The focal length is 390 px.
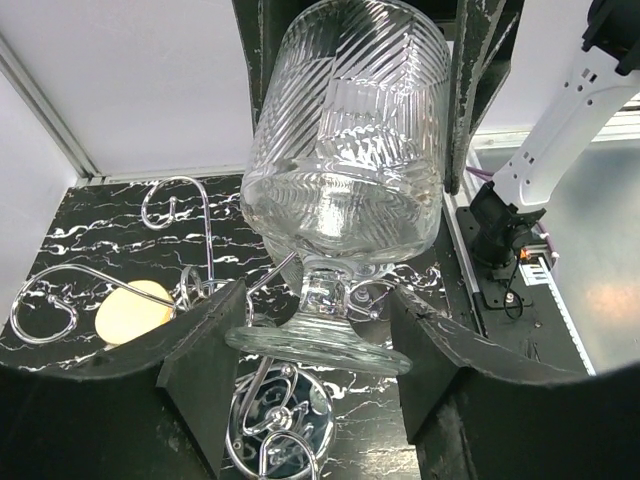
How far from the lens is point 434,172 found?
0.412 feet

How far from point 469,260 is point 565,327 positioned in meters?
0.17

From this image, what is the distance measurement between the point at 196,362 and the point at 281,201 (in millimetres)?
55

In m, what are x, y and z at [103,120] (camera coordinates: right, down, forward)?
(-0.428, -0.242, 0.758)

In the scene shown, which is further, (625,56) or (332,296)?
(625,56)

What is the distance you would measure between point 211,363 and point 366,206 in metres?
0.06

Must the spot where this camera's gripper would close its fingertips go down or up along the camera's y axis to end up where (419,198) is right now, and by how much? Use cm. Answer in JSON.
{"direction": "up", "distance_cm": 3.3}

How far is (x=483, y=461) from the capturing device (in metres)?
0.07

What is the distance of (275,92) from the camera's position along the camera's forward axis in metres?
0.13

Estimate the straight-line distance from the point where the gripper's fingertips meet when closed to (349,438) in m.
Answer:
0.42

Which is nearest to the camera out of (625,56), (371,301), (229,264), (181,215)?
(625,56)

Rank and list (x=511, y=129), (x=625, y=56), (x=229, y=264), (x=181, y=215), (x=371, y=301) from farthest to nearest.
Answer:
1. (x=511, y=129)
2. (x=181, y=215)
3. (x=229, y=264)
4. (x=371, y=301)
5. (x=625, y=56)

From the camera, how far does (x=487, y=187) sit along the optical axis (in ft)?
1.81

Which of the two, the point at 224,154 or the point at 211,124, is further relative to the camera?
the point at 224,154

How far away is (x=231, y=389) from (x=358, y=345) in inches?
1.77

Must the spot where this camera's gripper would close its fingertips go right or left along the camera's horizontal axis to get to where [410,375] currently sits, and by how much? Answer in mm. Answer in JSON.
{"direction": "right", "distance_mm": 27}

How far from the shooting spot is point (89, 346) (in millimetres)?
590

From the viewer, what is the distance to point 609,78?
0.38m

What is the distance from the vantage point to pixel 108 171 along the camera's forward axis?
33.75 inches

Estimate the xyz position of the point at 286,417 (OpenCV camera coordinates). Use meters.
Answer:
(-0.045, 0.224, 0.499)

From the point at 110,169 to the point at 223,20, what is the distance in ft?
1.41

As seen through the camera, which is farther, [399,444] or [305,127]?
[399,444]

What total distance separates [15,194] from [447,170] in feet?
2.54

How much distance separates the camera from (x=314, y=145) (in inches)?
4.56

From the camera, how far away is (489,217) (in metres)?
0.55

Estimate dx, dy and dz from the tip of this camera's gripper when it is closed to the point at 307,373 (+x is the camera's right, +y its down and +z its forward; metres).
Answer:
(-0.017, 0.159, 0.385)

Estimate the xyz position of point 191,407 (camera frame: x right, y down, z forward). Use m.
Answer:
(-0.028, 0.036, 0.085)
